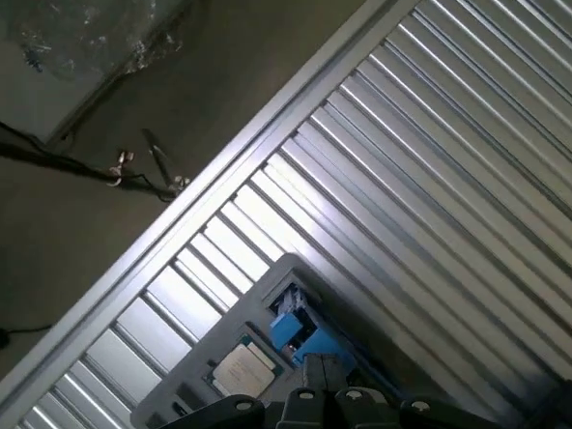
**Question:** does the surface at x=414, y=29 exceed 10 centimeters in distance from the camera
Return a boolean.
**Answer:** true

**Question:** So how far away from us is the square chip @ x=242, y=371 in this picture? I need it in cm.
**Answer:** Looks like 31.4 centimeters.

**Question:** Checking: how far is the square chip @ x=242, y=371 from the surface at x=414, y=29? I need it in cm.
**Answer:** Approximately 34.4 centimeters.

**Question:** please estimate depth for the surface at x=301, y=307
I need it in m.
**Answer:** The depth is 0.206 meters.

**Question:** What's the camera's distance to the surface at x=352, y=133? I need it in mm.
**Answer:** 350 millimeters or so.

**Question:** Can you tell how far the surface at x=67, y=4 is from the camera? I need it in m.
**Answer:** I'd say 1.024 meters.

